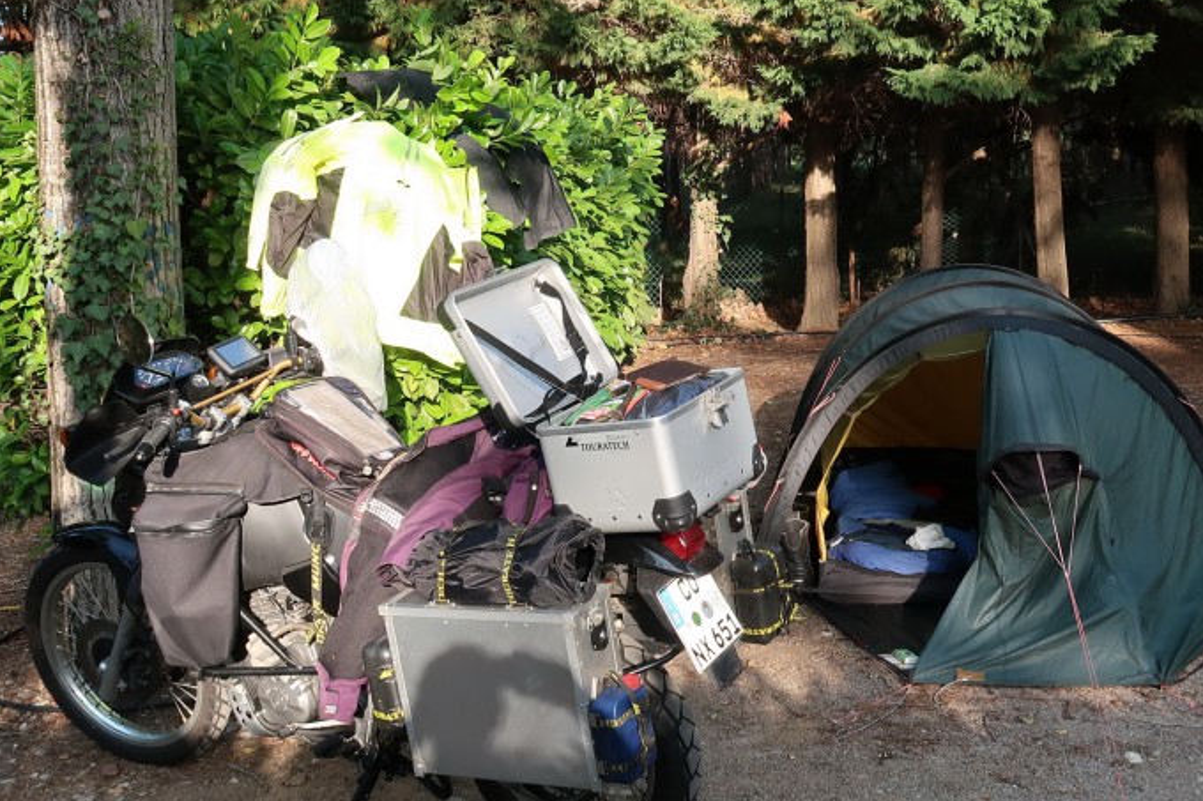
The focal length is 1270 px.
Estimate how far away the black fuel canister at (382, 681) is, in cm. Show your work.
Opposite edges: (373, 641), (391, 725)
Physical span ≈ 21.7 cm
Span in pixels = √((391 - 373)² + (725 - 641)²) = 86 px
Depth = focal length × physical span / span in pixels = 1270 × 21.7 / 86 = 320.5 cm
